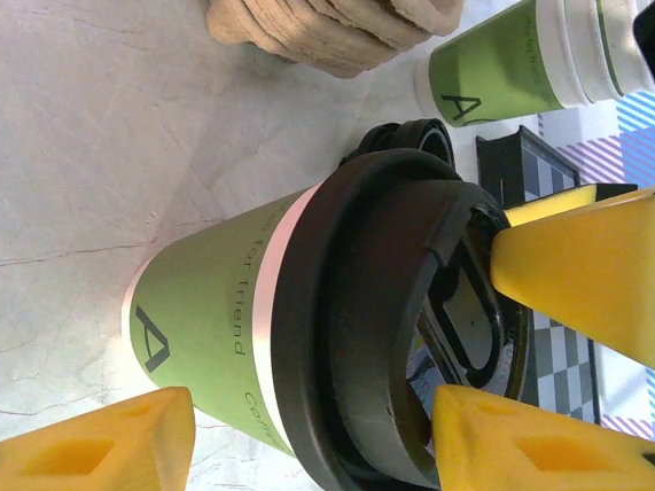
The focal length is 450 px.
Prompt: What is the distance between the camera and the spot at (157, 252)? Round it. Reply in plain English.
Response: From where the picture was taken, the spot at (157, 252) is about 7 inches away.

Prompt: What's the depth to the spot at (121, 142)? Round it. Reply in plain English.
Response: By my estimate, the spot at (121, 142) is 7 inches from the camera.

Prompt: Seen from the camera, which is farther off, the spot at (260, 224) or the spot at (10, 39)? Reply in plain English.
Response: Of the spot at (260, 224) and the spot at (10, 39), the one with the larger depth is the spot at (10, 39).

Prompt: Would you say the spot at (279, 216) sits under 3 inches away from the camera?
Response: No

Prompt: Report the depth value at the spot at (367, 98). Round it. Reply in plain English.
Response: The photo places the spot at (367, 98) at a depth of 12 inches.

